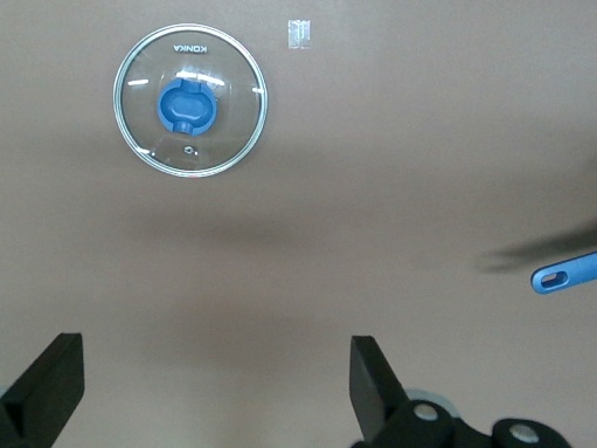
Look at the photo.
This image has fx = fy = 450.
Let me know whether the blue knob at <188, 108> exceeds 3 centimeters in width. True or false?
true
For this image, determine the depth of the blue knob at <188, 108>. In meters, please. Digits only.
0.467
